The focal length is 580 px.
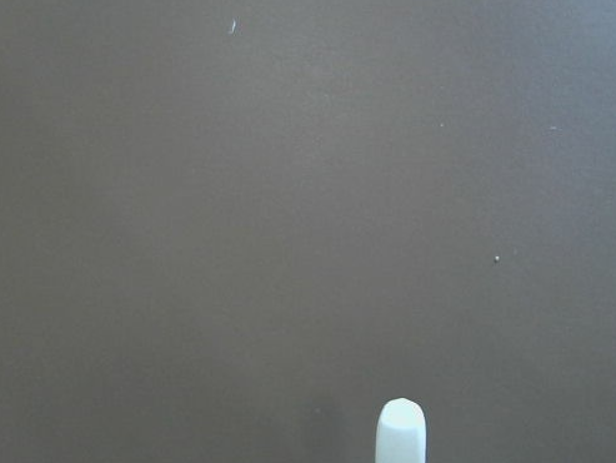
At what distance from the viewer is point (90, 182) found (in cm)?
34.0

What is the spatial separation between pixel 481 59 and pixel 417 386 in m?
0.180

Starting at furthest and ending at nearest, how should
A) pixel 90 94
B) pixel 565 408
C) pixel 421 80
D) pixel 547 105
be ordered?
pixel 90 94
pixel 421 80
pixel 547 105
pixel 565 408

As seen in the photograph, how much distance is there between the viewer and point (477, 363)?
263mm

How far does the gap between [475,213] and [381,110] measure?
7.8 cm

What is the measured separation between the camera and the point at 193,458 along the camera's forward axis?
0.902ft

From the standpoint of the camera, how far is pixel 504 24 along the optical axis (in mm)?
320

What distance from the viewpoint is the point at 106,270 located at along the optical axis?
0.318 m

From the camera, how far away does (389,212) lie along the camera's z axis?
0.975ft

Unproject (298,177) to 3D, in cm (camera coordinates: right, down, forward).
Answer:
(-0.5, -3.0, 31.5)

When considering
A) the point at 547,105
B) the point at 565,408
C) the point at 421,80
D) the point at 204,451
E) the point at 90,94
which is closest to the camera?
the point at 565,408

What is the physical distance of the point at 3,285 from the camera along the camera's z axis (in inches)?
12.92

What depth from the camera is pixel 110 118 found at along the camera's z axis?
35.3cm

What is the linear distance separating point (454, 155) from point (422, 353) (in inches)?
4.11

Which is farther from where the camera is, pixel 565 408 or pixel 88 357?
pixel 88 357

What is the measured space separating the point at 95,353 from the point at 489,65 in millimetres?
260

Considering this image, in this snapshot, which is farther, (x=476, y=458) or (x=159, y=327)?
(x=159, y=327)

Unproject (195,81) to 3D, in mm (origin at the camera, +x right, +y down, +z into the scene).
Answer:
(-67, -90, 351)

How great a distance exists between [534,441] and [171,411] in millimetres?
169

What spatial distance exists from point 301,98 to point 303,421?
176mm

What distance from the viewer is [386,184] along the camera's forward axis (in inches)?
11.92

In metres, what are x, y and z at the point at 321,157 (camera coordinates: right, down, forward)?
(0.008, -0.041, 0.316)
